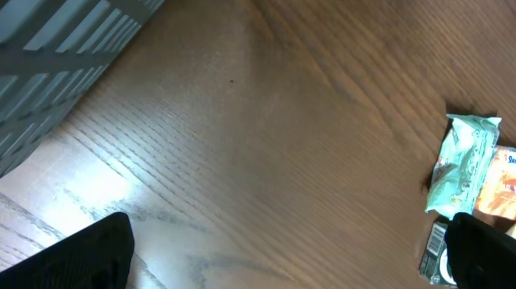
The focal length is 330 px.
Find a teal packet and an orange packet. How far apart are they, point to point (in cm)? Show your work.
Teal packet: pixel (466, 155), depth ~ 33.1 cm
Orange packet: pixel (508, 178), depth ~ 34.9 cm
Gap in the image plane ~ 6.2 cm
Depth gap = 34.9 - 33.1 = 1.8 cm
Total distance = sqrt(gap in the image plane**2 + depth gap**2) = sqrt(6.2**2 + 1.8**2) = 6.5 cm
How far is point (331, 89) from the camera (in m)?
0.319
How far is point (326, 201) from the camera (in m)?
0.333
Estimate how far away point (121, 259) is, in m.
0.092
